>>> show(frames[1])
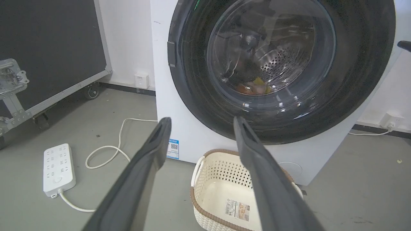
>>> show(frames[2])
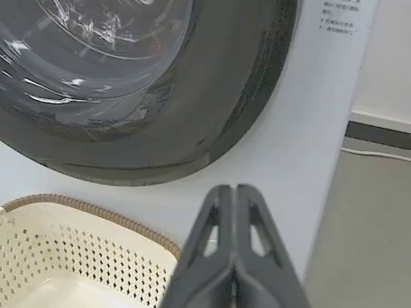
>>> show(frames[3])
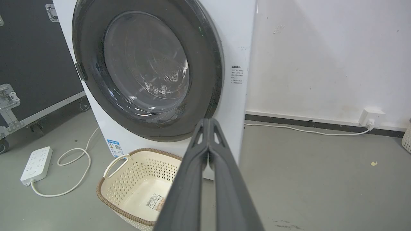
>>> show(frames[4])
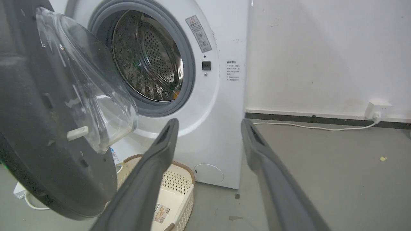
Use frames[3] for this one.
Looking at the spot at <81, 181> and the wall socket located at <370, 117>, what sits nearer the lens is the spot at <81, 181>.
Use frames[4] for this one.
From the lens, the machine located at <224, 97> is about 405 millimeters away.
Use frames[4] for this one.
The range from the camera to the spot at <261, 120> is 1009 millimeters.
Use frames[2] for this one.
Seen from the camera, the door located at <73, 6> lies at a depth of 511 millimeters.
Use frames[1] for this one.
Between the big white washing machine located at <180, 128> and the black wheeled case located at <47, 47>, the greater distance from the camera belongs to the black wheeled case.
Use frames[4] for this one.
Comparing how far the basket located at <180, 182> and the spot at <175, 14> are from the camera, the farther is the basket located at <180, 182>.
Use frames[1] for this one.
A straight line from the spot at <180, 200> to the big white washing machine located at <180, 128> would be 258 millimeters long.
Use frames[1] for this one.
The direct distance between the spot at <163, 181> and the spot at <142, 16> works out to 935 millimeters.
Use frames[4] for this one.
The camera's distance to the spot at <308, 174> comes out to 653 millimeters.
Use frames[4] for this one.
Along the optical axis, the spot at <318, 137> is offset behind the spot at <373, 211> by 342 millimeters.
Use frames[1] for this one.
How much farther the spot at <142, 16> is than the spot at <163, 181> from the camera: 309 millimeters.
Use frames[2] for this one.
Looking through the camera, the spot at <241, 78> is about 393 millimeters away.
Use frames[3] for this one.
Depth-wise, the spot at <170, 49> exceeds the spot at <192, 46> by 71 millimeters.
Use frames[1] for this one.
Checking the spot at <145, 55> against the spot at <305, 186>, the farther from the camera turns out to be the spot at <145, 55>.
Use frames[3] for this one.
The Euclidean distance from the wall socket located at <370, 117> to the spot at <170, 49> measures 1109 millimeters.
